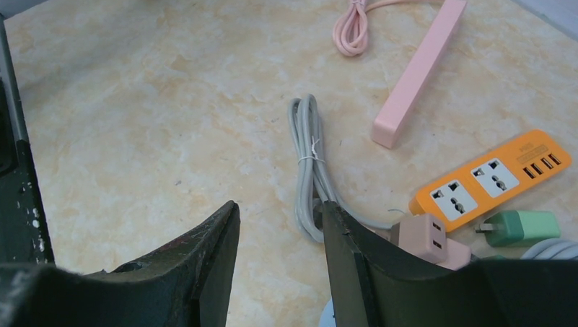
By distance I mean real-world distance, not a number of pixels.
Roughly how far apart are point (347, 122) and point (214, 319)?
0.327 m

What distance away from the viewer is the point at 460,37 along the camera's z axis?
0.429 meters

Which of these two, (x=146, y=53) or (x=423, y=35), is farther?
(x=146, y=53)

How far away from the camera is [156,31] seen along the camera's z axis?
1.697ft

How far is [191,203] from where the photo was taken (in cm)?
37.1

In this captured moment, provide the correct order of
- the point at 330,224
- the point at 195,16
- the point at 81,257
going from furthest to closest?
the point at 195,16
the point at 81,257
the point at 330,224

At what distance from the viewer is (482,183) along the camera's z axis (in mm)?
306

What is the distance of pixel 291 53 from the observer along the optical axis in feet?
1.495

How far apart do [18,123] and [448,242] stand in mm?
590

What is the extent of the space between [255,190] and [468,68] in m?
0.319

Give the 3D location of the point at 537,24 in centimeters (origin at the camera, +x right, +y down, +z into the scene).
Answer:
(34.1, -19.1, 42.2)

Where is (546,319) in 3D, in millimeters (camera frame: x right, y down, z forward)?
(26, 16, 31)

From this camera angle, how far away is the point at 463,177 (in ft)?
1.024

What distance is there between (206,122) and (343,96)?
18.7 cm

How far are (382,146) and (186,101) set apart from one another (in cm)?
27.5

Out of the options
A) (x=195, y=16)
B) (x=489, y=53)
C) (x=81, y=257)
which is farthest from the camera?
(x=195, y=16)

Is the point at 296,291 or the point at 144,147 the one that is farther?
the point at 144,147

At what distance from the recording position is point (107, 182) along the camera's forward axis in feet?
1.311

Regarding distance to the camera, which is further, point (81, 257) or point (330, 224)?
point (81, 257)

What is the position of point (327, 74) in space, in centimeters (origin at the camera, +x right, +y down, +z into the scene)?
(5.3, -12.2, 43.0)

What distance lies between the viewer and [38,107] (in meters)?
0.474

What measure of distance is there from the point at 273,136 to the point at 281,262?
156 mm

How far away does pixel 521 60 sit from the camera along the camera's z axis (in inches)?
15.75
